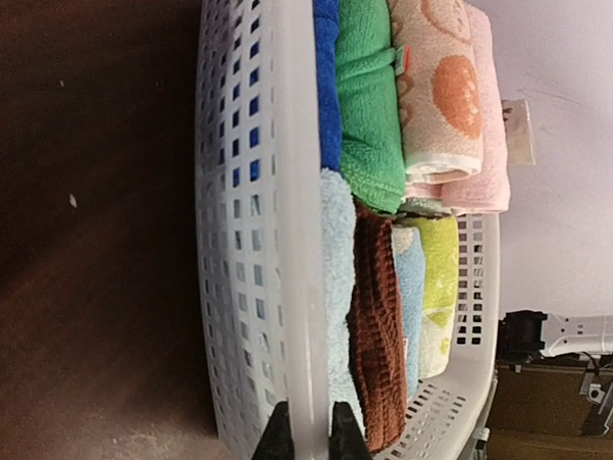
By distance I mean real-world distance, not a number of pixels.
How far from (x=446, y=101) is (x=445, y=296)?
0.489 ft

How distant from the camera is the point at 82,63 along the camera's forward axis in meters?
0.12

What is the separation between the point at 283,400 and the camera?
0.09 metres

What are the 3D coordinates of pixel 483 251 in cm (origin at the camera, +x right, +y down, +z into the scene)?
(15.5, 1.8, 27.3)

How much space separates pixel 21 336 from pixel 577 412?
314.8 centimetres

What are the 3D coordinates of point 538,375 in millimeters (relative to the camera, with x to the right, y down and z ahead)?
(1975, 1226, 2283)

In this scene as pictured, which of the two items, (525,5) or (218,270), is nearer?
(218,270)

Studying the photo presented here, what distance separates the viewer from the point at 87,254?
0.413 feet

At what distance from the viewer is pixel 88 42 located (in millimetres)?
122

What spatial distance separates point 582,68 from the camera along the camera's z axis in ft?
1.26

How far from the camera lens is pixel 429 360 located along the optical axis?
24.1cm

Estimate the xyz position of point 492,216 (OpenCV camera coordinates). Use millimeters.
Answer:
(161, -13, 269)

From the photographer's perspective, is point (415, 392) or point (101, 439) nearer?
point (101, 439)

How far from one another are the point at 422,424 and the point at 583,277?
0.62 meters

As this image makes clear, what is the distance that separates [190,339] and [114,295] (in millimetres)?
47

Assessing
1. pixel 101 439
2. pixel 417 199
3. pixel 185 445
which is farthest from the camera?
pixel 417 199

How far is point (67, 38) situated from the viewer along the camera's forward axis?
11.4 centimetres

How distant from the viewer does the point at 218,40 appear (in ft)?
0.44

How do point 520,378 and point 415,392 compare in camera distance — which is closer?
point 415,392

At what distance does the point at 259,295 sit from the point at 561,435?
9.838 feet

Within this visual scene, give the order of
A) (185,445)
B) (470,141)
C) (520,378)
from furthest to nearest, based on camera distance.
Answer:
(520,378) > (470,141) > (185,445)

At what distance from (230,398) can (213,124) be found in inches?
4.52

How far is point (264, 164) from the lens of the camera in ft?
0.30
